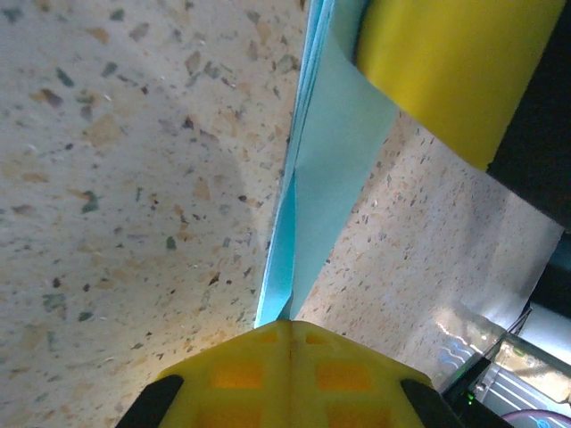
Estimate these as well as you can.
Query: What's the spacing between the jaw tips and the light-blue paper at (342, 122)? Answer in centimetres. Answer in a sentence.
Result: From the end effector fingertips to the light-blue paper at (342, 122) it is 5.9 cm.
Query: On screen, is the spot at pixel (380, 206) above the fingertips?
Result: Yes.
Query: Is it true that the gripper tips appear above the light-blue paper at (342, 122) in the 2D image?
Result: No.
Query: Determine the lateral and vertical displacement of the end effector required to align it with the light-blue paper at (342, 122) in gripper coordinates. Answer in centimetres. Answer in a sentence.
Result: To center the light-blue paper at (342, 122) on the tool axis, the gripper moves 1.2 cm right and 5.4 cm up.
